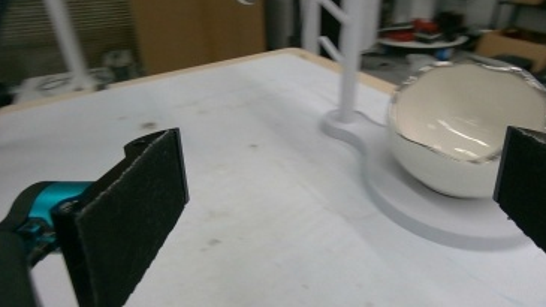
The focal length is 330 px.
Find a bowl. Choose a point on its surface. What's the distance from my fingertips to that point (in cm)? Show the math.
Where the fingertips would meet: pixel (330, 145), depth ≈ 11.2 cm
Bowl: pixel (455, 105), depth ≈ 32.3 cm
Ahead = object depth - fingertip depth = 32.3 - 11.2 = 21.1 cm
Right of the fingertips ≈ 14.1 cm
Down from the fingertips ≈ -2.8 cm
Distance = sqrt(ahead^2 + right^2 + down^2) = sqrt(21.1^2 + 14.1^2 + (-2.8)^2) = 25.5 cm
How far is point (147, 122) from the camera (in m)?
0.445
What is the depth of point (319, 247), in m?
0.254
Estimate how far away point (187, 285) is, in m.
0.227
